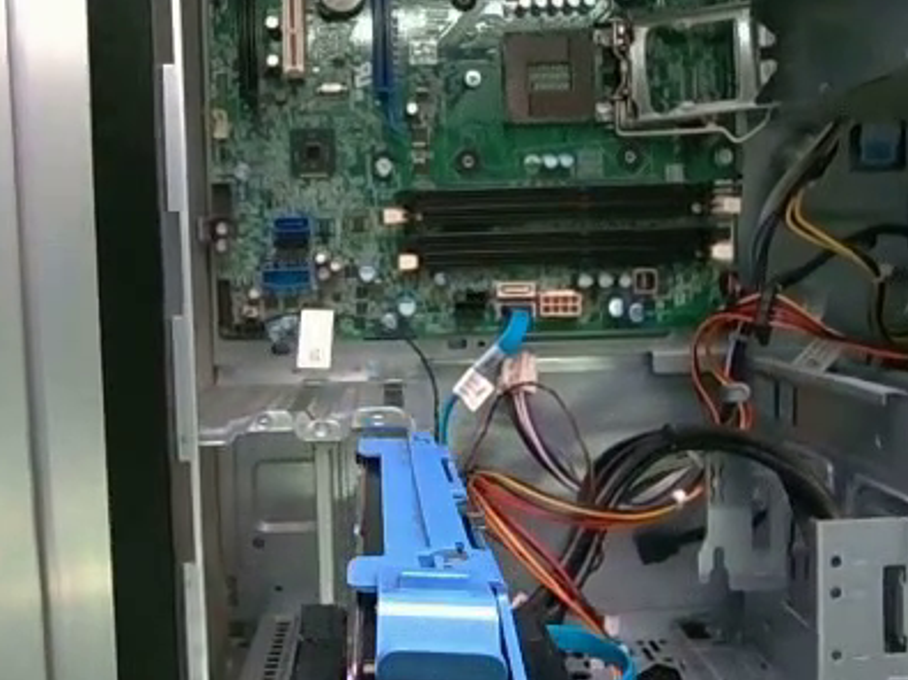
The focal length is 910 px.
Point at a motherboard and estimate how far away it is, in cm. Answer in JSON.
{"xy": [474, 72], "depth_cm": 42.0}
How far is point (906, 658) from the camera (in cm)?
28.2
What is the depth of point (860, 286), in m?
0.431
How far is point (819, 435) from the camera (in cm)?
35.0
